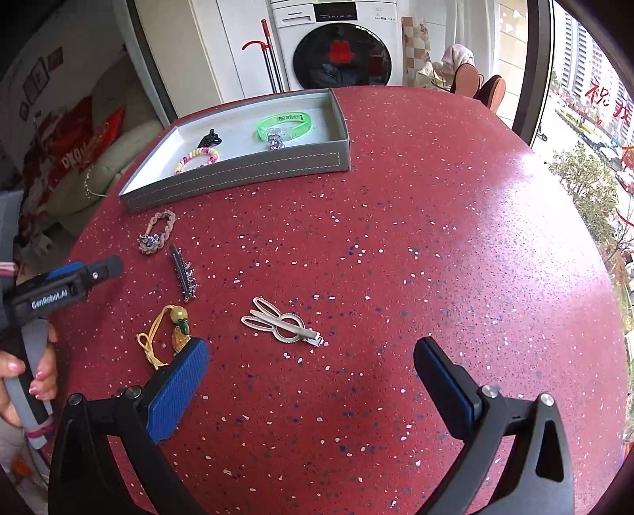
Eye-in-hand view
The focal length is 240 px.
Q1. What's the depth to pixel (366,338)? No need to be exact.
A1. 14 cm

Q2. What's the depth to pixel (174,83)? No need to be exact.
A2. 75 cm

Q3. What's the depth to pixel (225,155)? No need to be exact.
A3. 29 cm

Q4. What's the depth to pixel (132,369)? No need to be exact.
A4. 15 cm

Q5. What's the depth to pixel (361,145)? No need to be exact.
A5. 26 cm

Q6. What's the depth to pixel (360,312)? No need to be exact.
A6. 15 cm

